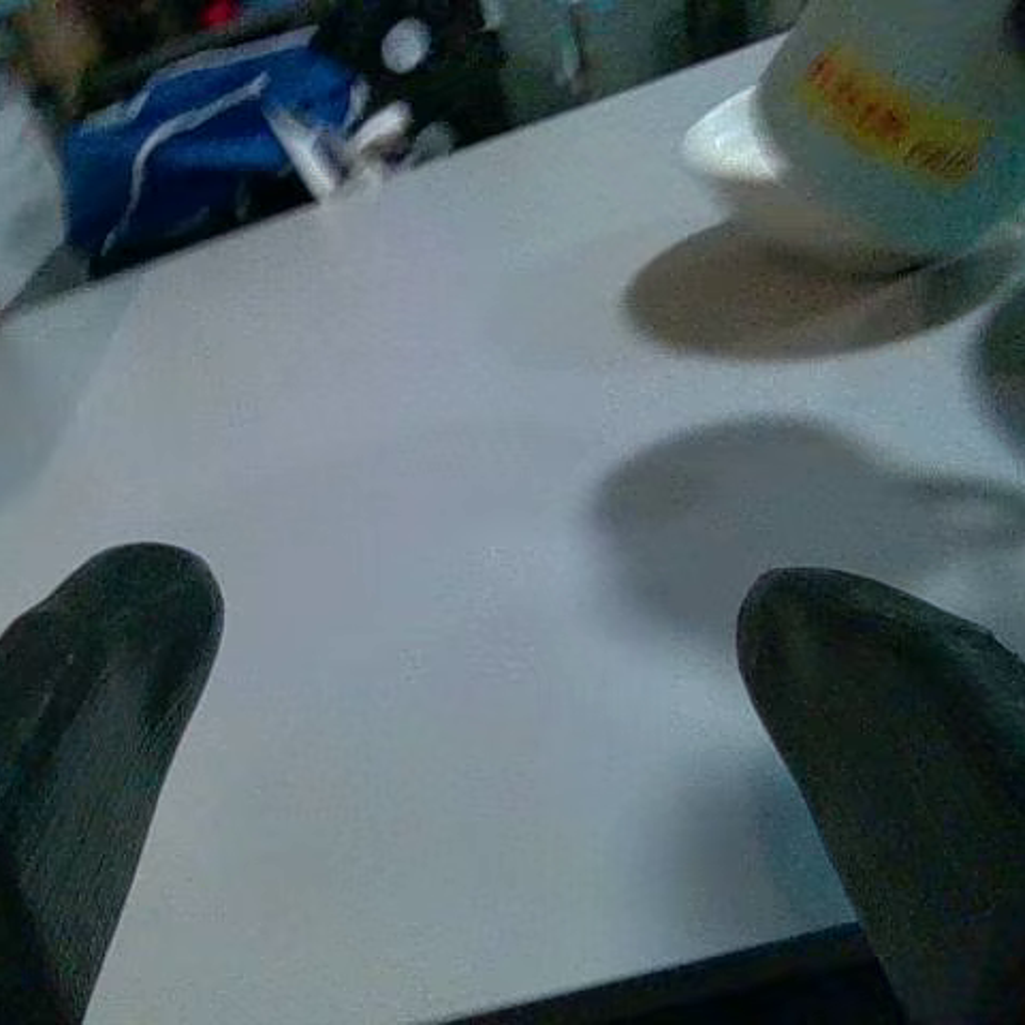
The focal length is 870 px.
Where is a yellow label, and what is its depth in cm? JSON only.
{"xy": [917, 137], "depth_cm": 26.1}
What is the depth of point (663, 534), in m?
0.276
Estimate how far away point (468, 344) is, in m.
0.425
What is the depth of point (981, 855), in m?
0.064
